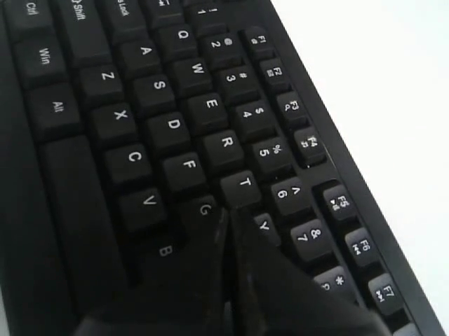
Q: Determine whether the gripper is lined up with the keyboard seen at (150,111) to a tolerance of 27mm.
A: No.
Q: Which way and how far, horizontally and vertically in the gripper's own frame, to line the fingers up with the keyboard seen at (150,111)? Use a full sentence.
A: It's 32mm to the left and 40mm up in the gripper's frame.
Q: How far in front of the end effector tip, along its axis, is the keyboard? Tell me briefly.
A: I'd say 40mm.
